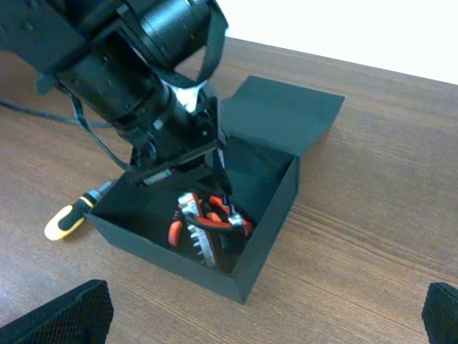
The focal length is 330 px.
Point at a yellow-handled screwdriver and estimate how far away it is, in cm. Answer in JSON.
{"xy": [67, 220], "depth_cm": 43.8}
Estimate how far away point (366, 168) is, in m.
0.505
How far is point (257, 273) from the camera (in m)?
0.398
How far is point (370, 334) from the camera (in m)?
0.357
